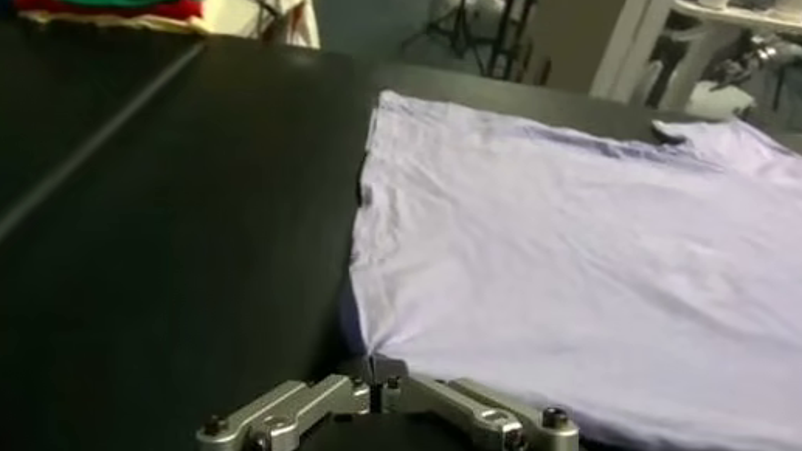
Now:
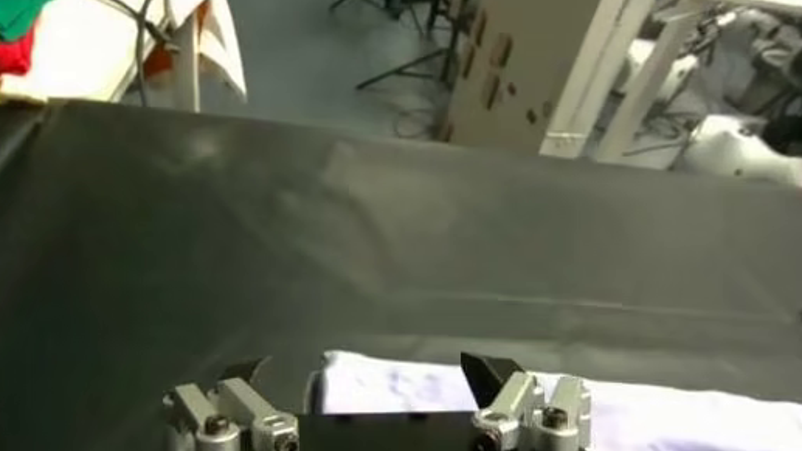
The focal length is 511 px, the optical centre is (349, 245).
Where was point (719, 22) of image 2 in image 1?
[760, 56]
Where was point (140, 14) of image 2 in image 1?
[261, 0]
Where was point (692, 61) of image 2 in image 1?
[743, 96]
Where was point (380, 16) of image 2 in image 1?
[446, 54]
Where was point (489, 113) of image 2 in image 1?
hidden
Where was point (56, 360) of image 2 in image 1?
[230, 120]
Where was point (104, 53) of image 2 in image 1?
[241, 18]
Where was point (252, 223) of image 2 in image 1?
[327, 90]
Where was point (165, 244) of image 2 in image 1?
[280, 92]
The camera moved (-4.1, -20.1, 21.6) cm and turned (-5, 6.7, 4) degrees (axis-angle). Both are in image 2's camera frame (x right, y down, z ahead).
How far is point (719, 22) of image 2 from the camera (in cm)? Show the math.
In image 1: (760, 56)
Lens distortion: small
Corrected for the turn = (760, 56) rotated by (5, -6.7, -4) degrees = (668, -4)
Parallax in x = 668 − 719 = -51 px
Pixels from centre = 668 − 349 = 319 px
Depth = (focal length × move right − pixels from centre × move ahead) / parallax = (511 × (-4.1) − 319 × 21.6) / (-51) = (-2095.1 − 6890.4) / (-51) = -8985.5 / (-51) = 176.2 cm
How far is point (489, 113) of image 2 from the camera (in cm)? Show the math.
In image 1: hidden, so can't triangulate
Depth ≈ 152.1 cm
